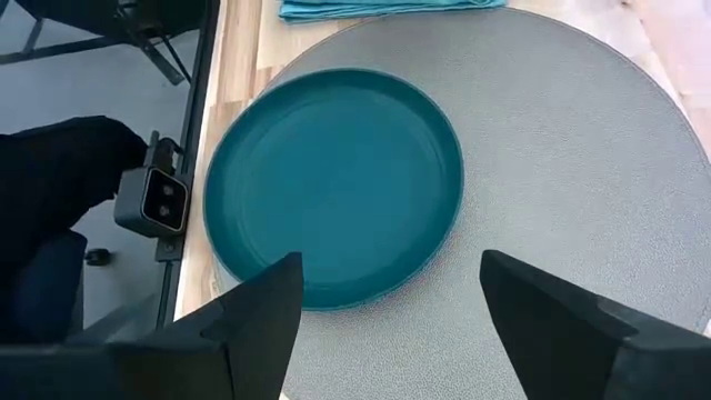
Question: Is the plate @ 334,183 left or right of the robot hand? Answer in a sentence.
Answer: I'm going with left.

Question: Advance the TCP 0.11 metres along its approach direction: would it remain short of the plate @ 334,183? (Y/N)
Answer: Y.

